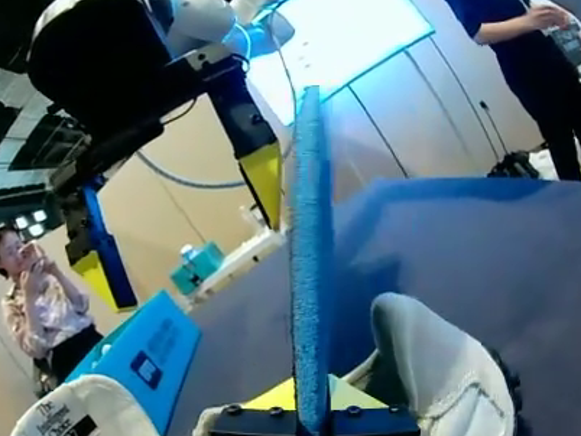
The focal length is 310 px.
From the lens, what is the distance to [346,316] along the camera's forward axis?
13.83 inches

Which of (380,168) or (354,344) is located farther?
(380,168)

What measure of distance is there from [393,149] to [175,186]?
168.3 cm

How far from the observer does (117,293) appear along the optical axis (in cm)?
13.8

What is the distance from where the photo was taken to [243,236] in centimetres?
234.6

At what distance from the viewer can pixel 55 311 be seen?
0.990m

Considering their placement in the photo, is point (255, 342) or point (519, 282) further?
point (255, 342)

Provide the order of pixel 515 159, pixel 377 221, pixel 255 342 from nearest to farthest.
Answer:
pixel 255 342 < pixel 377 221 < pixel 515 159

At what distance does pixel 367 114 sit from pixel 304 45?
2.384ft

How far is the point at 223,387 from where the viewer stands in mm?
370

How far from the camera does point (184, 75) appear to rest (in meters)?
0.145

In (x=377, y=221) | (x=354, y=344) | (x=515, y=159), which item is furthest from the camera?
(x=515, y=159)

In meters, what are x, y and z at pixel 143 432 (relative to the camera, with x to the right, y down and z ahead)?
(-0.076, 0.101, 0.111)

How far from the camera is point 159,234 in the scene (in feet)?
7.963

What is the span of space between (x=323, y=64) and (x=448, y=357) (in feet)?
5.644

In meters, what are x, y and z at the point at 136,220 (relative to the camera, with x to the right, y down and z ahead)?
(-1.339, -0.018, 2.429)

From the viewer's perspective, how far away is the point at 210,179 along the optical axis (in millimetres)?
2279

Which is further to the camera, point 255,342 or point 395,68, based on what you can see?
point 395,68

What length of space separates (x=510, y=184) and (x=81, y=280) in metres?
2.825

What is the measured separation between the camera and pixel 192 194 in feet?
7.633

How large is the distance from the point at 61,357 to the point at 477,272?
139.6cm

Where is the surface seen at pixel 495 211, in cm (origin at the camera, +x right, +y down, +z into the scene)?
(26.4, -1.7, 33.5)

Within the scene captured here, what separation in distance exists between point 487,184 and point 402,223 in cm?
16.7
